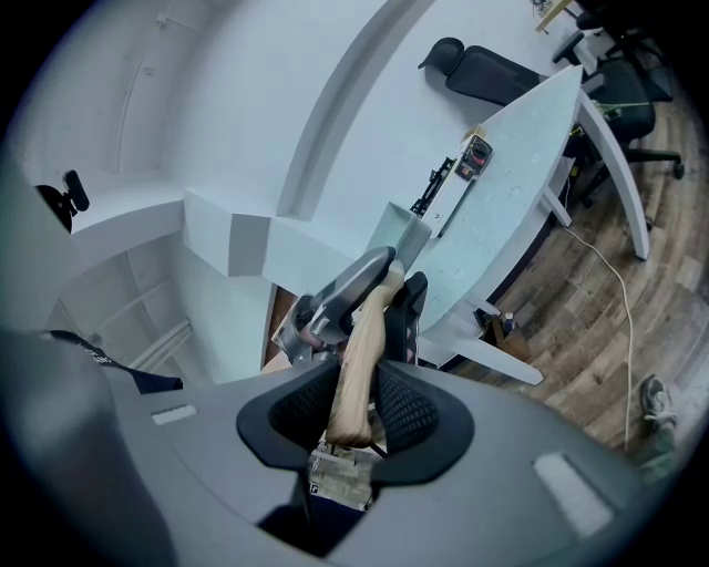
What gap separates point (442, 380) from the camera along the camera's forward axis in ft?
0.238

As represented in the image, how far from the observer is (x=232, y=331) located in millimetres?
1542

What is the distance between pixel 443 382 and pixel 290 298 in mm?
1338

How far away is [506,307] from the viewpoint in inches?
32.66

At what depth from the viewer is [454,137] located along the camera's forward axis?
61.4 cm

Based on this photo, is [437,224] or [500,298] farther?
[500,298]

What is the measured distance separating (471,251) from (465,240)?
0.164ft

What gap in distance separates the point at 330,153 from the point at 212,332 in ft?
7.902

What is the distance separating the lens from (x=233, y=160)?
70.3cm

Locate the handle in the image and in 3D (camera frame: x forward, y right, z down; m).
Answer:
[360,364], at (0.097, 0.002, 0.052)

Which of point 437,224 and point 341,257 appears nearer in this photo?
point 437,224

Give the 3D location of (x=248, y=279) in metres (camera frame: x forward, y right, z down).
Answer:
(1.154, -0.830, -0.013)

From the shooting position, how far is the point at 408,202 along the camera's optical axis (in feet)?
2.670

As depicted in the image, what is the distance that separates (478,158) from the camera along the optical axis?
0.335m

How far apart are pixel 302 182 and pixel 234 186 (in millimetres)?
416

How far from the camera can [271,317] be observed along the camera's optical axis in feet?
4.549

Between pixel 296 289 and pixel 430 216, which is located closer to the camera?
pixel 430 216

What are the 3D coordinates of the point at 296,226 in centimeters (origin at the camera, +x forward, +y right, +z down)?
(82.9, -31.9, -28.9)

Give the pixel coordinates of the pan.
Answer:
(404, 239)
